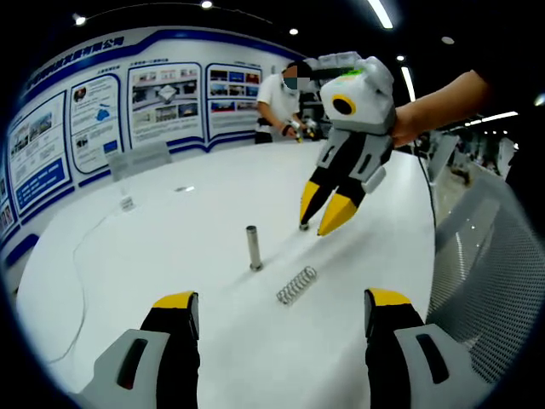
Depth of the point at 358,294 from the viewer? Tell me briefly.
About 16.8cm from the camera.
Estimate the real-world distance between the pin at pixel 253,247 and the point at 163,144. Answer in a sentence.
It comes to 113.0cm.
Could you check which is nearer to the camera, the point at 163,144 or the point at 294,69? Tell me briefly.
Looks like the point at 163,144.
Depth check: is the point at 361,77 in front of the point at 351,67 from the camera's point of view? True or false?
true
